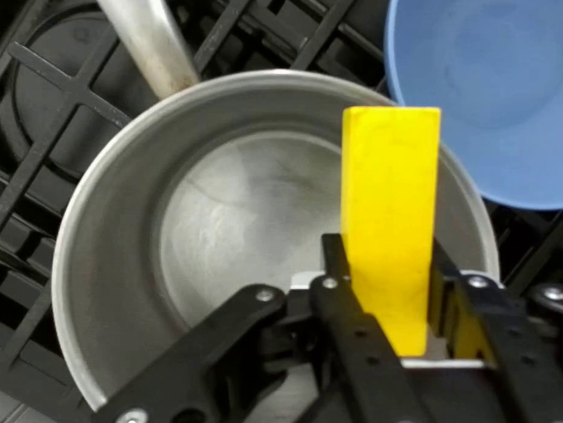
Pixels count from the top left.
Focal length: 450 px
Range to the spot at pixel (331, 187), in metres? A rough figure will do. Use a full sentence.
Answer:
Seen from the camera, the spot at pixel (331, 187) lies at a depth of 0.28 m.
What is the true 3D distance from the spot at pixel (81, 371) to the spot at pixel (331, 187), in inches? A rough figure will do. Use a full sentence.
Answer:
Going straight from the spot at pixel (81, 371) to the spot at pixel (331, 187) covers 6 in.
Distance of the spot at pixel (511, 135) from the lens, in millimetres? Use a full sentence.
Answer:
Along the camera's viewing axis, the spot at pixel (511, 135) is 274 mm out.
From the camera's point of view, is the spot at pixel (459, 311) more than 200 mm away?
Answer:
no
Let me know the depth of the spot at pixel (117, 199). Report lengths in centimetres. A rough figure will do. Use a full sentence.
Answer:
In this image, the depth of the spot at pixel (117, 199) is roughly 21 cm.
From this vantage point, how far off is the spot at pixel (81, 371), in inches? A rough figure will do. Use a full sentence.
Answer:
The z-distance from the camera to the spot at pixel (81, 371) is 8 in.
